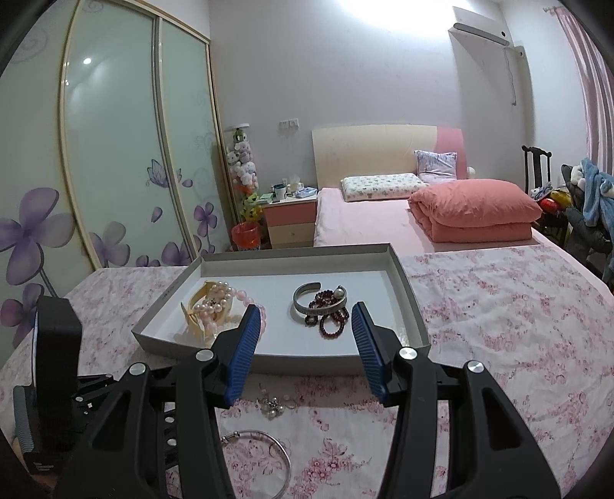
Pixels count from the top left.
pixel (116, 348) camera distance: 23 centimeters
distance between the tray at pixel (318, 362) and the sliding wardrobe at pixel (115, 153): 135 centimeters
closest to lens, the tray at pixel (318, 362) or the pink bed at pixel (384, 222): The tray
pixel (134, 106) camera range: 92 centimeters
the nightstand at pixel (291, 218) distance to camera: 194 centimeters
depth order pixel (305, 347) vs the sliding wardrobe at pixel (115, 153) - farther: The sliding wardrobe at pixel (115, 153)
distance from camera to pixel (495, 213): 85 centimeters
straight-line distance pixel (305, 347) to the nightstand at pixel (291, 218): 176 centimeters
